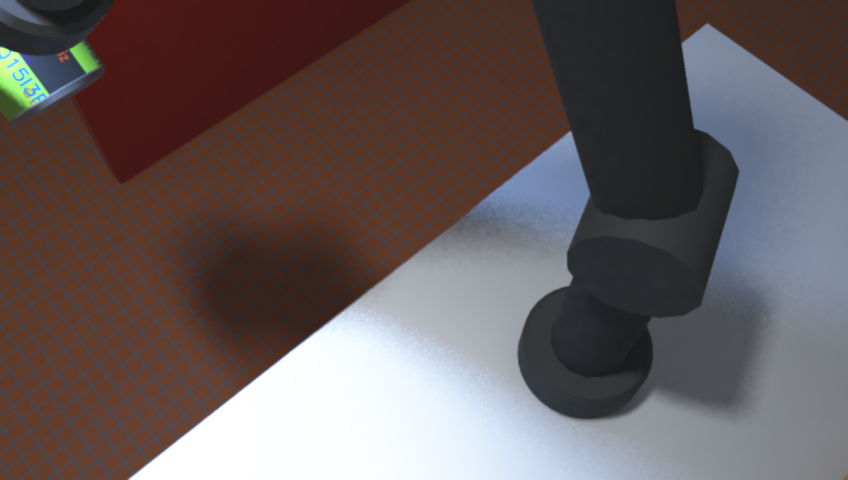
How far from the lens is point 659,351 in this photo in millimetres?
603

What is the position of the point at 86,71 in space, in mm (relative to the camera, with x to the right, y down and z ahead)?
(-226, -113, 544)

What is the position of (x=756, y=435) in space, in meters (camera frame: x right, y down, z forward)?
(0.234, 0.138, 0.573)

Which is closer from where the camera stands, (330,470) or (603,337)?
(603,337)

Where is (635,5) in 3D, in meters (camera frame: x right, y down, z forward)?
(0.077, -0.085, 0.296)

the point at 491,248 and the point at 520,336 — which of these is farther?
the point at 491,248

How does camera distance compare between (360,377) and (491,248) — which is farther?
(491,248)

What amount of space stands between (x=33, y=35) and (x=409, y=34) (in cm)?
136.7

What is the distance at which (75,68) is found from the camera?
539 millimetres

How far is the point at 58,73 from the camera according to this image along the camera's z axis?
1.744 feet

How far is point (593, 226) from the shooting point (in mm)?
399

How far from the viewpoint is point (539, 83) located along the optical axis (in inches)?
65.98

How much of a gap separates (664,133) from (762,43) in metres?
1.583

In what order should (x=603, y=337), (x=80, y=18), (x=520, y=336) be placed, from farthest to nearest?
1. (x=520, y=336)
2. (x=603, y=337)
3. (x=80, y=18)

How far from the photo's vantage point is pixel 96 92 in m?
1.325

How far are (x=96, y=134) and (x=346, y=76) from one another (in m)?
0.513

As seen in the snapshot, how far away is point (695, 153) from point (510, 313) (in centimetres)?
26.4

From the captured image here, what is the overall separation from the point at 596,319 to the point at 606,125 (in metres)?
0.171

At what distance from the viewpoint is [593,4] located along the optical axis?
295 millimetres

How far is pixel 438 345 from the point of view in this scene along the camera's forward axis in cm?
60.0

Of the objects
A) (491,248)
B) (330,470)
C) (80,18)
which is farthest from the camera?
(491,248)

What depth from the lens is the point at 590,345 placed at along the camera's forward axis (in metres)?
0.512

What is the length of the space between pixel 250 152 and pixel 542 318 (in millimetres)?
1101
